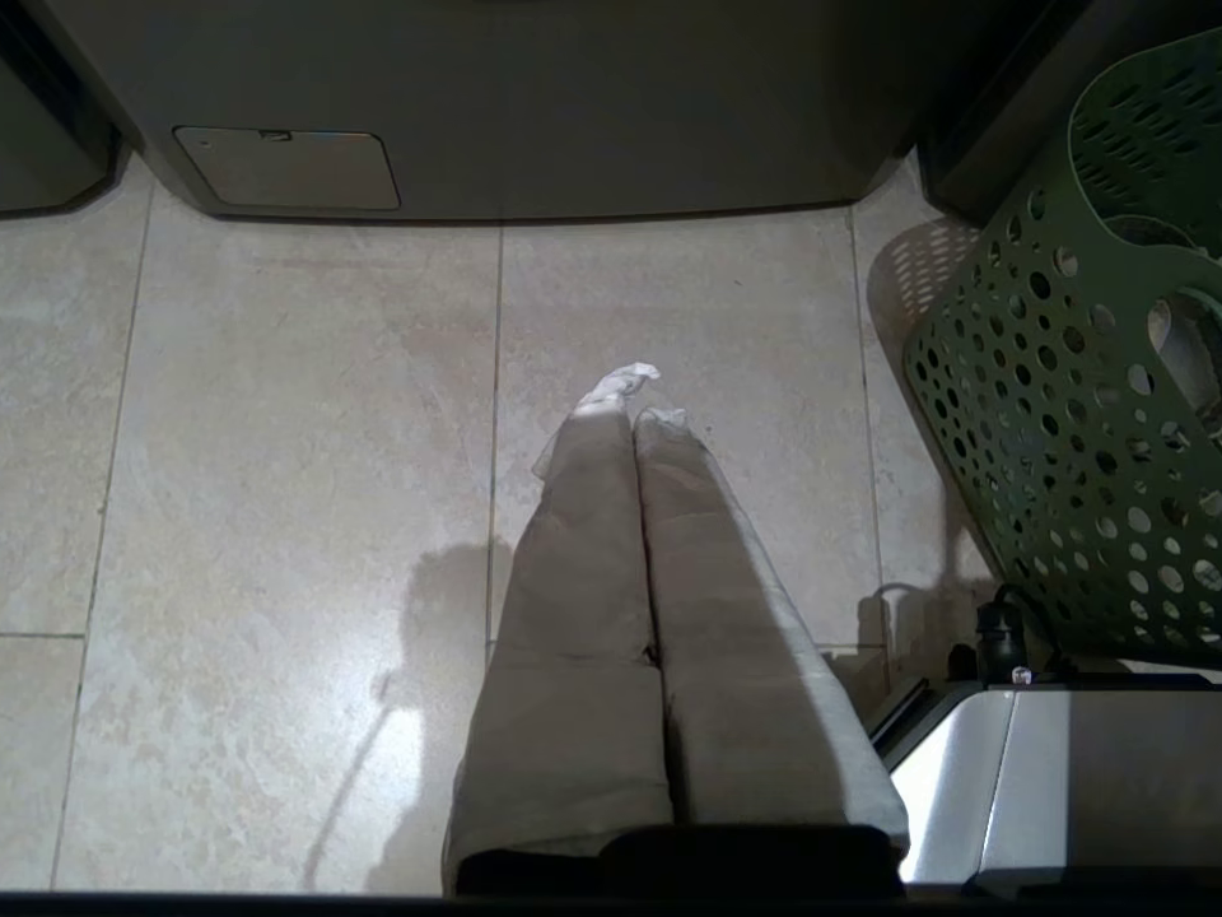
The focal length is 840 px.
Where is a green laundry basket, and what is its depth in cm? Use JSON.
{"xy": [1139, 367], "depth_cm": 47.7}
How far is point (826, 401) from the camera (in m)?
0.741
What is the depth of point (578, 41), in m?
0.544
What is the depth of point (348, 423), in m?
0.724
